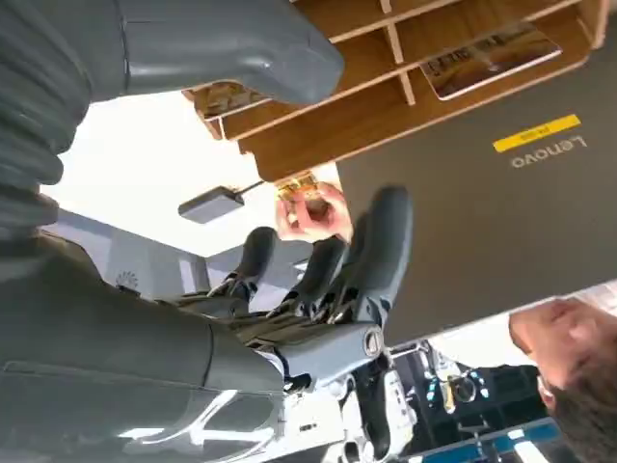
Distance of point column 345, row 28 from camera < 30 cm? Yes
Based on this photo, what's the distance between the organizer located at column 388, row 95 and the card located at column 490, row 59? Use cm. 6.1 cm
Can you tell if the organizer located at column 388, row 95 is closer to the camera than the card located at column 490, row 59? No
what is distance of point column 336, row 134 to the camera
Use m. 0.235 m
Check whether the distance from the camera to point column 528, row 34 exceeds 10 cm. Yes
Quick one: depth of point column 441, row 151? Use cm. 37.9 cm
